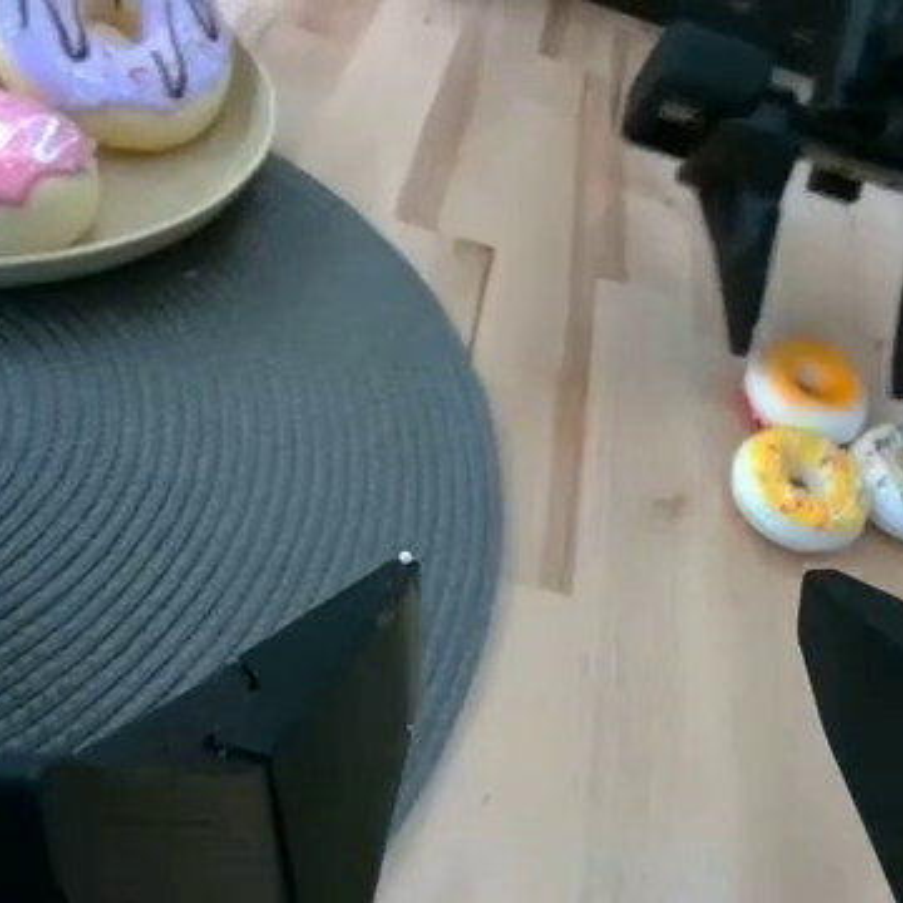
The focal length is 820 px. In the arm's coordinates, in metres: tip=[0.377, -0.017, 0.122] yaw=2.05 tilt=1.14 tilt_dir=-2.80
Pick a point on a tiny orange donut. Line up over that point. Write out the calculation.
Tiny orange donut: at (801, 380)
Spot straight below the gripper: (457, 866)
Gap right in the picture ≈ 0.114 m
Gap up in the picture ≈ 0.178 m
Picture right, in the arm's axes = (cos(yaw), sin(yaw)) = (cos(2.05), sin(2.05)) = (-0.461, 0.887)
Picture up, in the arm's axes = (-sin(yaw), cos(yaw)) = (-0.887, -0.461)
Move = gap right × picture right + gap up × picture up = 0.114 × (-0.461, 0.887) + 0.178 × (-0.887, -0.461) = (-0.210, 0.019) m
New position = tip + move = (0.377, -0.017) + (-0.210, 0.019) = (0.167, 0.002) m
Length of the move = √((-0.210)² + 0.019²) = 0.211 m
Lined up to begin with (within 0.02 m)? 0.211 ≥ 0.02, so no
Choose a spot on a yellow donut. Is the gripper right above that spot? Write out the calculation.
Yellow donut: at (801, 497)
Spot straight below the gripper: (457, 866)
Gap right in the picture ≈ 0.099 m
Gap up in the picture ≈ 0.115 m
Picture right, in the arm's axes = (cos(yaw), sin(yaw)) = (cos(2.05), sin(2.05)) = (-0.461, 0.887)
Picture up, in the arm's axes = (-sin(yaw), cos(yaw)) = (-0.887, -0.461)
Move = gap right × picture right + gap up × picture up = 0.099 × (-0.461, 0.887) + 0.115 × (-0.887, -0.461) = (-0.148, 0.035) m
New position = tip + move = (0.377, -0.017) + (-0.148, 0.035) = (0.229, 0.018) m
Length of the move = √((-0.148)² + 0.035²) = 0.152 m
Lined up (within 0.02 m)? 0.152 ≥ 0.02, so no
